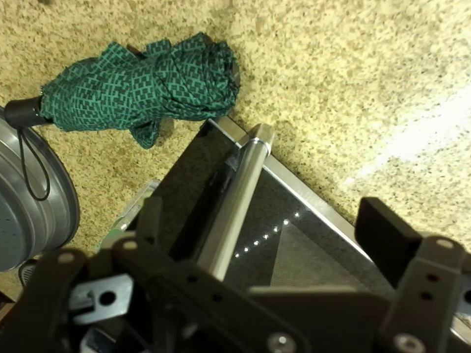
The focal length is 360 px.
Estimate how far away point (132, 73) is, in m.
0.319
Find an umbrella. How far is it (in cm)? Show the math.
Pixel: (143, 90)
Edges: (116, 43), (126, 129)
Apparent size = sqrt((126 - 116)^2 + (129 - 43)^2) = 87 px
Physical size ≈ 8.1 cm
Depth = focal length * physical size / apparent size = 360 * 8.1 / 87 = 33.5 cm
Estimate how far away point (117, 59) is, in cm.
34.2
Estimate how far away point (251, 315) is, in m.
0.076
